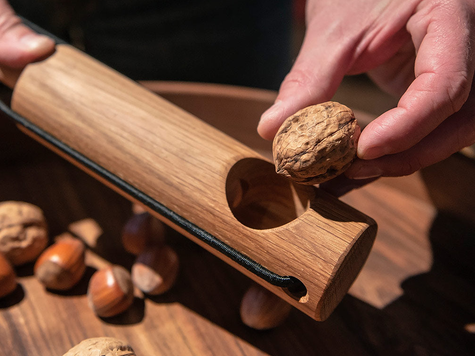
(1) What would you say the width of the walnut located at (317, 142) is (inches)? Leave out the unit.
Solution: 1.2
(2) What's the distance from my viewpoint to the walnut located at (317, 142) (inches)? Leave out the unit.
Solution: 12.6
